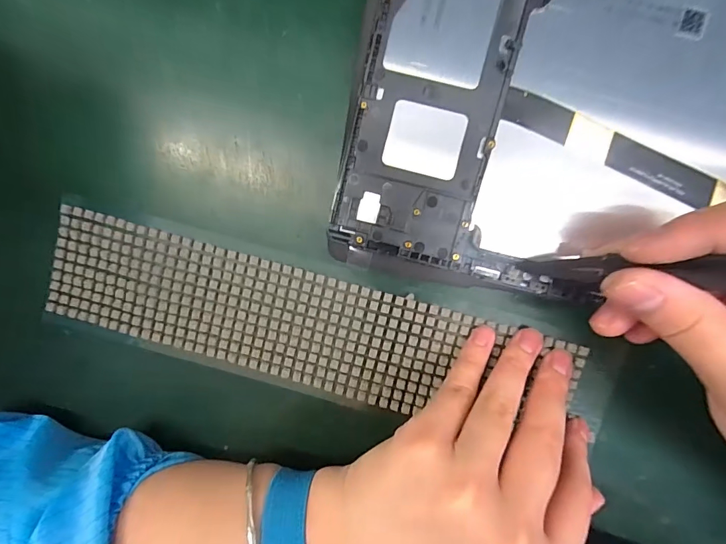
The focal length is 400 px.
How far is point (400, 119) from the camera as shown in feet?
0.565

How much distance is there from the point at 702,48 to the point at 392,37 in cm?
12.7

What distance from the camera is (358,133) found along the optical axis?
0.566 ft

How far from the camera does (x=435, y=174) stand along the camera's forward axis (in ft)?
0.570

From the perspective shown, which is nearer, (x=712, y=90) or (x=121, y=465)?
(x=712, y=90)

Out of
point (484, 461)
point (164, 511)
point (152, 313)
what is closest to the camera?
point (484, 461)

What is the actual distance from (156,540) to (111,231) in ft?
0.493

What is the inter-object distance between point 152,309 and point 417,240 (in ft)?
0.478

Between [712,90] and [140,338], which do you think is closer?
[712,90]

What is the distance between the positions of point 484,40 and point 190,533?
0.259m

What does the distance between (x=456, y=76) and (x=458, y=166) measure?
3.7 centimetres

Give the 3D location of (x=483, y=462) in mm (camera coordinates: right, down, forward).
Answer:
(47, 74, 154)

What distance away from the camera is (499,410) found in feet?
0.562

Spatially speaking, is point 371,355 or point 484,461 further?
point 371,355

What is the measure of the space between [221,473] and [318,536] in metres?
0.075

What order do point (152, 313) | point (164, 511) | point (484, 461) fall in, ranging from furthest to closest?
1. point (152, 313)
2. point (164, 511)
3. point (484, 461)

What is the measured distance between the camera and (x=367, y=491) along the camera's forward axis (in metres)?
0.165

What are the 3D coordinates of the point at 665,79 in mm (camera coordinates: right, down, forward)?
(128, -82, 168)

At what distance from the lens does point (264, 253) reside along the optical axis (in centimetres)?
20.9

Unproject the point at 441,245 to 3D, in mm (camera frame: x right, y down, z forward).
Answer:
(35, -12, 177)

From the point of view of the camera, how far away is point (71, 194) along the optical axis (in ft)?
1.159

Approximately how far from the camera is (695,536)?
8.61 inches

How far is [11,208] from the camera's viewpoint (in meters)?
0.313
